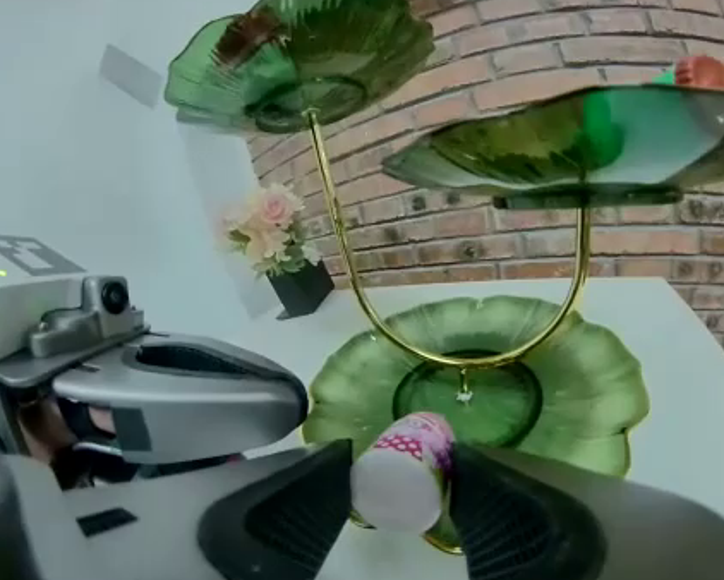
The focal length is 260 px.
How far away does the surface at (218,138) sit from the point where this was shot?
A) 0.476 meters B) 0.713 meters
B
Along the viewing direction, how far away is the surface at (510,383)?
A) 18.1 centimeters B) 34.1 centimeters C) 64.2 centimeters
A
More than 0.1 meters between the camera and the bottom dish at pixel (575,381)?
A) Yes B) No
A
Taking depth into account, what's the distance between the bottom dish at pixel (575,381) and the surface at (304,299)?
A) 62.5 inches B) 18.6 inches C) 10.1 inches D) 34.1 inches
B
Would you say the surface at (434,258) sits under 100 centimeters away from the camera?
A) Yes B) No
A
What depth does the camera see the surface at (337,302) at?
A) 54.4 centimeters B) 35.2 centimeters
A
